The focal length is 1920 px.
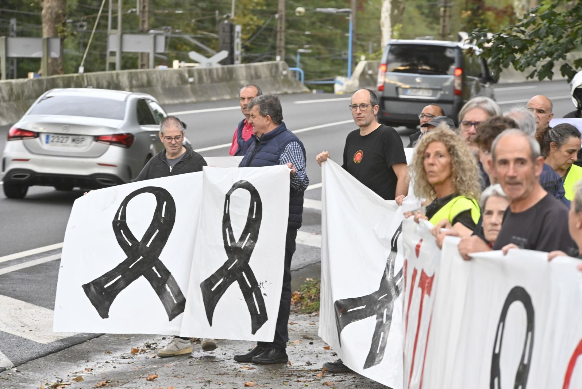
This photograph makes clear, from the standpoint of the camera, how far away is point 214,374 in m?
13.0

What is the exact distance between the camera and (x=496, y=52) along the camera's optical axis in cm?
2020

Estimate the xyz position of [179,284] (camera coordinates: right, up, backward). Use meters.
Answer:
(-0.81, -0.65, -13.90)

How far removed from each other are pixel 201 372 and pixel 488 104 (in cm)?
333

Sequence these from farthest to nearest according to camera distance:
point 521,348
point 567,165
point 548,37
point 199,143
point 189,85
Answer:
1. point 189,85
2. point 199,143
3. point 548,37
4. point 567,165
5. point 521,348

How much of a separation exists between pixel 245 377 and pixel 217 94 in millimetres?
45954

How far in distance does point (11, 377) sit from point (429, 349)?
5.15 m

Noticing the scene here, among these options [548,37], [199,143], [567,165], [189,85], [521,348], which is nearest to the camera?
[521,348]

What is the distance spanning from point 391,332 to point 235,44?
65.1 metres

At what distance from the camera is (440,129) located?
958 centimetres

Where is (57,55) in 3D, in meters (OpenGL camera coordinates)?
(-6.43, 3.83, -52.96)

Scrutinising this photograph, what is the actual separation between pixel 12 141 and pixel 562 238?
19395 mm

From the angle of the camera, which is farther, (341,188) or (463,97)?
(463,97)

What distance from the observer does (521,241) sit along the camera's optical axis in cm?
745

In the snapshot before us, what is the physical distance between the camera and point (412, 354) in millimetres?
9152

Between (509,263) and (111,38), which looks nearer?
(509,263)

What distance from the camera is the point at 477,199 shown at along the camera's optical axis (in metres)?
9.41

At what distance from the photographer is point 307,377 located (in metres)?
13.0

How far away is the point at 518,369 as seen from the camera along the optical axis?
22.2ft

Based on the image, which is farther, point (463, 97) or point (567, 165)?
point (463, 97)

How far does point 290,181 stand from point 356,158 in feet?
1.66

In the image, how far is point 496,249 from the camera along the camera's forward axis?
758 centimetres

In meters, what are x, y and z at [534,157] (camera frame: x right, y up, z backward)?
(0.94, 0.15, -7.46)
